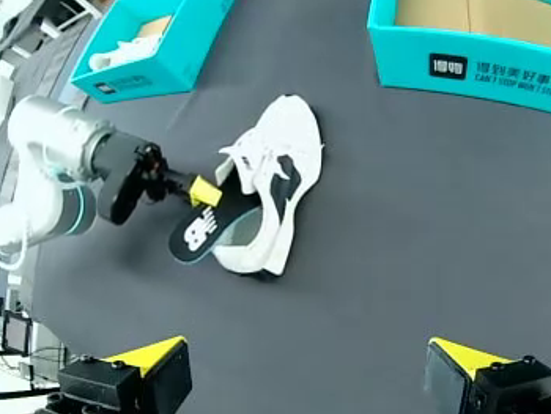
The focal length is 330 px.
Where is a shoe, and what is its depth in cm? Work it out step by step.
Pixel: (276, 159)
Edge pixels: (219, 166), (302, 198)
Apparent size = √((302 - 219)² + (198 - 166)²) = 89 px
Actual size ≈ 12.8 cm
Depth = focal length × actual size / apparent size = 330 × 12.8 / 89 = 47.5 cm
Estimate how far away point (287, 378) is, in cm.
45.5
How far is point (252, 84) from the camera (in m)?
0.59
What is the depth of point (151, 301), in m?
0.56
